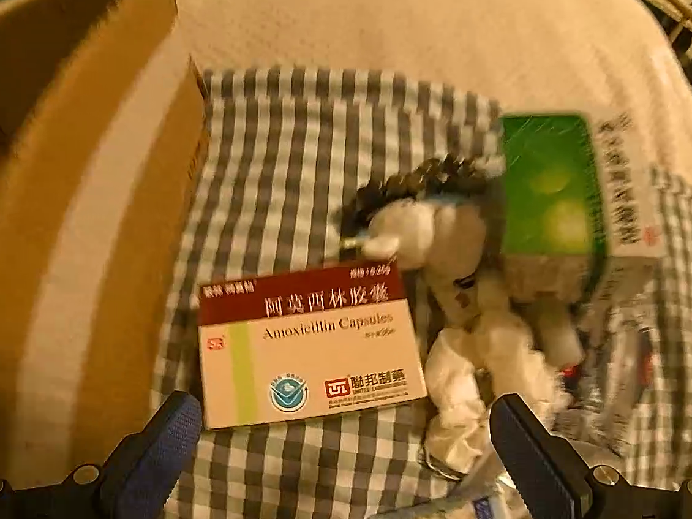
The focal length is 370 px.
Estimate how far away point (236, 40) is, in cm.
25.8
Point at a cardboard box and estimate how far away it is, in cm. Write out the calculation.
Pixel: (323, 340)
Endpoints: (201, 359), (413, 328)
Size in pixels = √((413 - 201)² + (359 - 328)²) = 214 px
Physical size ≈ 10.5 cm
Distance = focal length · physical size / size in pixels = 370 · 10.5 / 214 = 18.2 cm
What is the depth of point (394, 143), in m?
0.252
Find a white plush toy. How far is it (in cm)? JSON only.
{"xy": [435, 238], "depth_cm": 19.1}
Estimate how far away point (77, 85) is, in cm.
9.6
